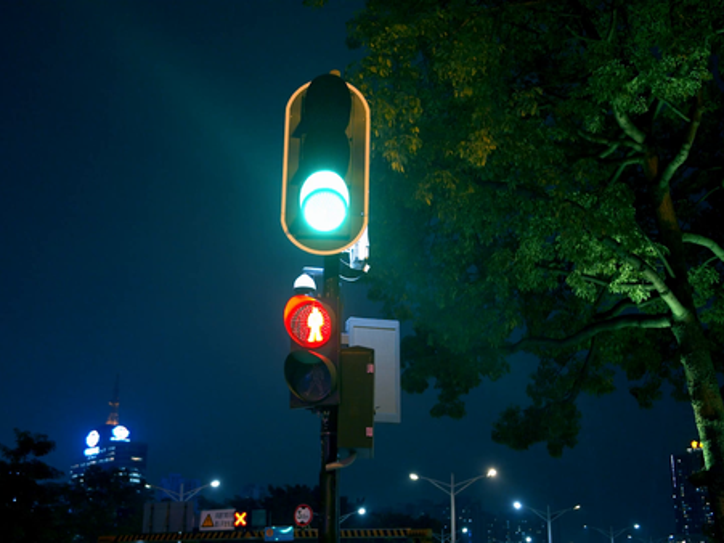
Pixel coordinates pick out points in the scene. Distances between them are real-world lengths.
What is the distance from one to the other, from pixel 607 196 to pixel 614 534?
71003mm

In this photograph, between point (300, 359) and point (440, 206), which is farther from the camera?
point (440, 206)

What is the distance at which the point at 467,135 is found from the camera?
1372 cm

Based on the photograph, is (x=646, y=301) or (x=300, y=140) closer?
(x=300, y=140)

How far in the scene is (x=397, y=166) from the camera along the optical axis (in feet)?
43.8

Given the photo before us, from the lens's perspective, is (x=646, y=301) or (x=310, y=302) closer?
(x=310, y=302)

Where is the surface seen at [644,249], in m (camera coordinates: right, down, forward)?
(5.33, -0.41, 13.48)

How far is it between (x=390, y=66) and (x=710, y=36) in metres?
5.40

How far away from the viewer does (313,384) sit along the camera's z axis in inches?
155

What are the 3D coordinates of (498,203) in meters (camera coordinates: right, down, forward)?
(2.92, -1.46, 15.14)

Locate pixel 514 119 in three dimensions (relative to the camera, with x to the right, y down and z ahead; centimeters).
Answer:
(289, -288, 1341)

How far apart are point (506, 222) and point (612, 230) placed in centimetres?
281

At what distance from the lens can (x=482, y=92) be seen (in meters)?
13.2

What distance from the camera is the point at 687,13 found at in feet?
40.6

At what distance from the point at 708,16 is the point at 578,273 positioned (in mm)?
5131

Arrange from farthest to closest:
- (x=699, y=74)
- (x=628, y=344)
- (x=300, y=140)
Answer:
1. (x=628, y=344)
2. (x=699, y=74)
3. (x=300, y=140)

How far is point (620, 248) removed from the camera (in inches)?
528

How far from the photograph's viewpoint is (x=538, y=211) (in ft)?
45.7

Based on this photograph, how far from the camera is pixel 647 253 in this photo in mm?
13626

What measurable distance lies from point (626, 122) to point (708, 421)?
6.02 m

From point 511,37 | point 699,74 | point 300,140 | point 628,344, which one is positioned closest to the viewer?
point 300,140

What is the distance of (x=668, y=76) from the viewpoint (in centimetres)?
1257

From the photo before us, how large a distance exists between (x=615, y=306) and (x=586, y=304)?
1.24m
